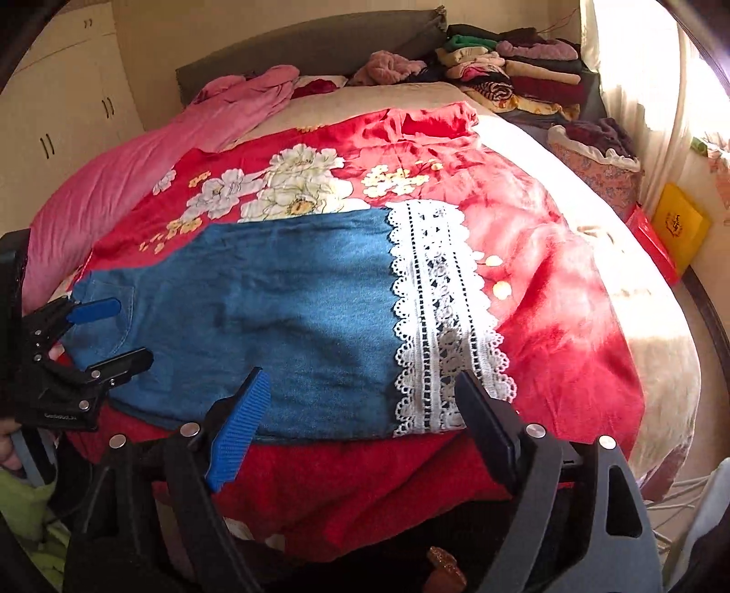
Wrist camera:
Okay, point 339,115 versus point 315,354: which one's closer to the camera? Tell me briefly.
Point 315,354.

Okay, point 446,451 versus point 241,449: which one's closer to the camera? Tell me briefly.
Point 241,449.

Okay, point 307,87 versus point 400,243: which one's closer to the camera? Tell me briefly.
Point 400,243.

Measure point 241,449 to point 504,115, straight line. Tell me briefly.
Close to 174.2 cm.

Would you say point 504,115 lies more than 300 cm from where the camera is? Reply YES or NO.
NO.

